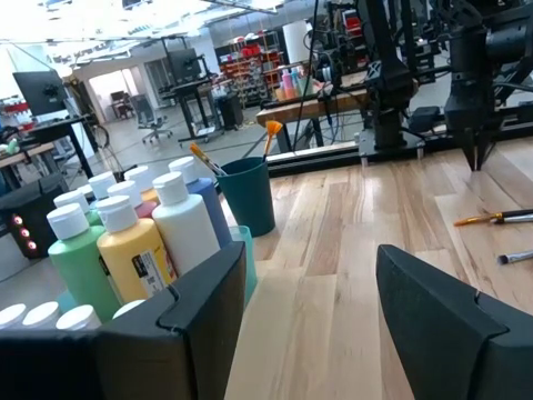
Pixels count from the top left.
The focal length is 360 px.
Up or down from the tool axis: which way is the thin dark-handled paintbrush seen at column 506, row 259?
Down
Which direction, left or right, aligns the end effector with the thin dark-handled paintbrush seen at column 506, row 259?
Right
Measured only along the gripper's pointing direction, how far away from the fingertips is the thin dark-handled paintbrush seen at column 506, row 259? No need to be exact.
About 19 centimeters
